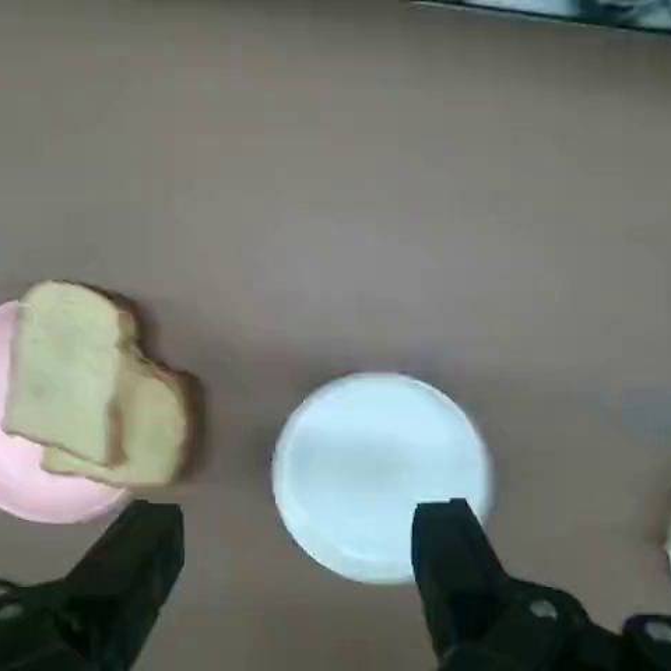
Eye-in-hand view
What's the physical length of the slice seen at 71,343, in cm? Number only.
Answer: 14
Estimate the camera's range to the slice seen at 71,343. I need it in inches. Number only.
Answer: 18
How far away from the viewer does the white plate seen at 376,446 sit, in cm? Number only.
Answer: 49
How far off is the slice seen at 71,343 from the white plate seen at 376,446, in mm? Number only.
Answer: 275
